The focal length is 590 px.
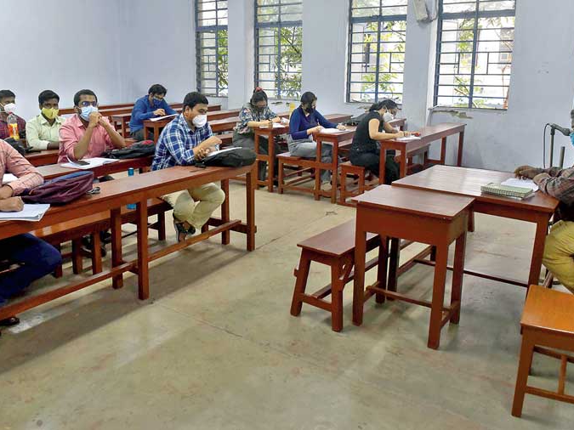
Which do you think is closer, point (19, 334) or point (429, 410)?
point (429, 410)

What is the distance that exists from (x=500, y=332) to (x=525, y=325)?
0.99 meters

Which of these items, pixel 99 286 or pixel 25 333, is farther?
pixel 99 286

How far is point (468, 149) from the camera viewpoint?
7852 mm

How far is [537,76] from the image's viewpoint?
23.6 feet

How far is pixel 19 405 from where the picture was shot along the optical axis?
7.89ft

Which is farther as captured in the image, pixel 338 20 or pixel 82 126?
pixel 338 20

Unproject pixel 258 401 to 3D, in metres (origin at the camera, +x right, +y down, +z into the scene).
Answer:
(-0.12, 0.80, 2.50)

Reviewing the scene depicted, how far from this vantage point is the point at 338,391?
8.51 feet

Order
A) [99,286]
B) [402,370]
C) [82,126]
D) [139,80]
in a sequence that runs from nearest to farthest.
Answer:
[402,370], [99,286], [82,126], [139,80]

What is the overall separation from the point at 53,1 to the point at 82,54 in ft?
3.24

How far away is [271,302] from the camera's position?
3523 mm

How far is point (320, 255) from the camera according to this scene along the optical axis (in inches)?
125

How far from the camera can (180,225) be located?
4228 mm

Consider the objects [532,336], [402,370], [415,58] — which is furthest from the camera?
[415,58]

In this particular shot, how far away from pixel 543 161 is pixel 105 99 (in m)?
7.51

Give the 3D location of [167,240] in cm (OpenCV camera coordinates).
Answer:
(-96, 21, 465)

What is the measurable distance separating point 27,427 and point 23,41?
8.52 m

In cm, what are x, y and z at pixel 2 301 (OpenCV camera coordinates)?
(-145, 44, 292)

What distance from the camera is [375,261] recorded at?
3561mm

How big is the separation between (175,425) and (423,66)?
21.4 ft

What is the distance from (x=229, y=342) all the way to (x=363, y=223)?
3.04 feet

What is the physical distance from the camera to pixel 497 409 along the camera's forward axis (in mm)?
2489
